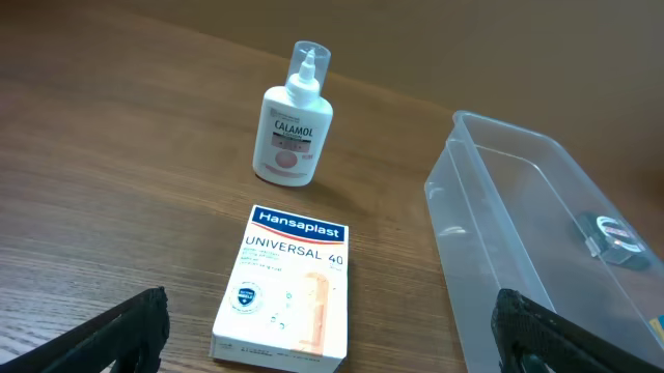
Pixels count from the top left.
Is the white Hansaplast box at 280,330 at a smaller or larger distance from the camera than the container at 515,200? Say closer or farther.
closer
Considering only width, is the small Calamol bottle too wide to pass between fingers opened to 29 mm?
Yes.
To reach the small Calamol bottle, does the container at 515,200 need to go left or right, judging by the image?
left
